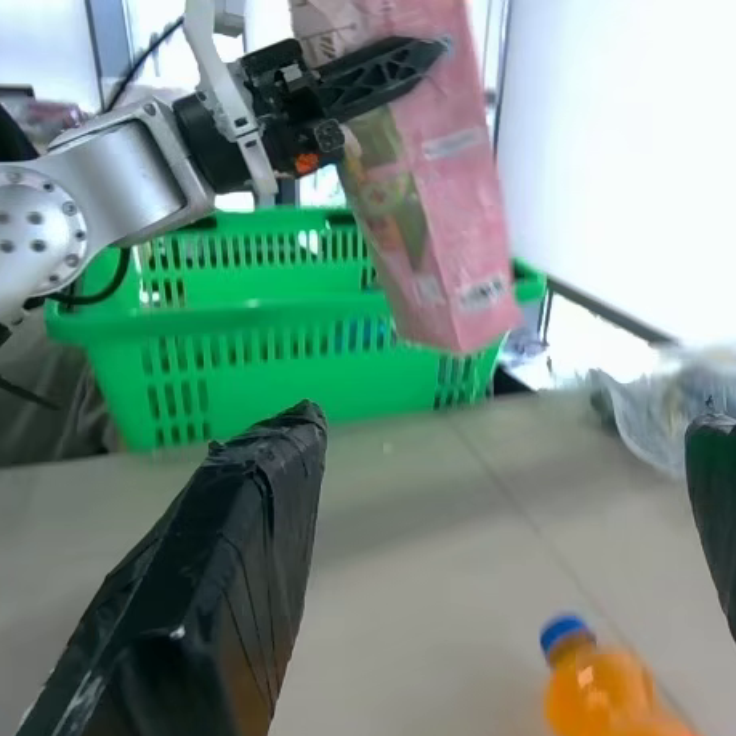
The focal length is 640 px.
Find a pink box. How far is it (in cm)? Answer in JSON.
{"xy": [417, 169], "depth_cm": 31.2}
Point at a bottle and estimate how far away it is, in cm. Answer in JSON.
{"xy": [602, 706], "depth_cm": 28.5}
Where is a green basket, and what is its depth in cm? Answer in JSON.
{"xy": [199, 351], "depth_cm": 49.3}
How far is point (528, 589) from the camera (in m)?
0.416
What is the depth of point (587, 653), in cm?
31.0
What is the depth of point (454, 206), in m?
0.327
